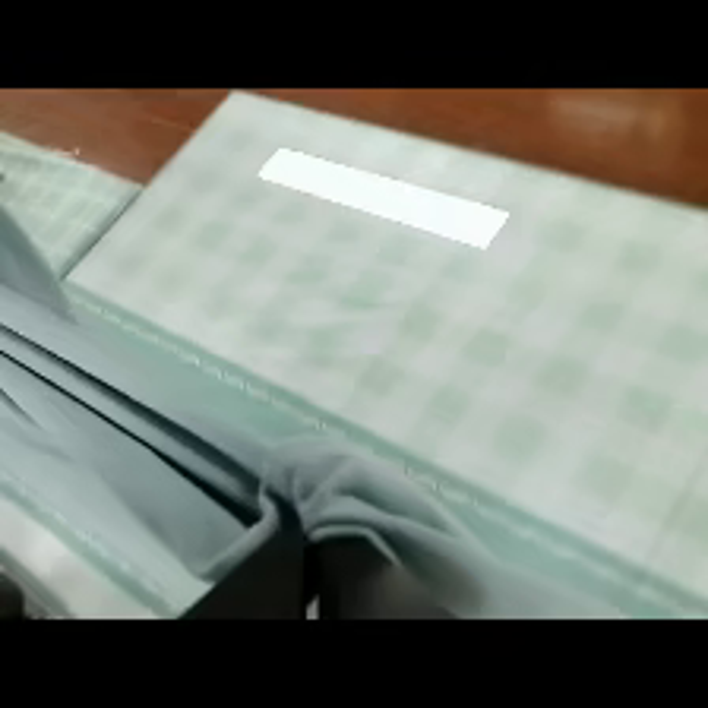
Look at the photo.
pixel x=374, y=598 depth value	5.4 in
